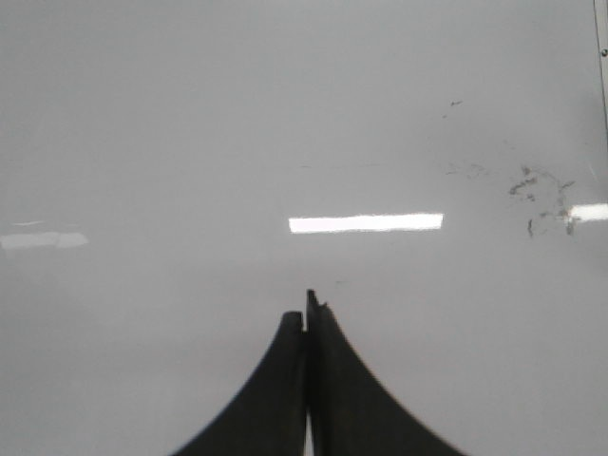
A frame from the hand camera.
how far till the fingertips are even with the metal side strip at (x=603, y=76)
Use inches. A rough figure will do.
Roughly 12 in.
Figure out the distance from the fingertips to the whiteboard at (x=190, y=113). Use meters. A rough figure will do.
Roughly 0.33 m.
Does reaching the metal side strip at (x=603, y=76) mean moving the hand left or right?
Right.
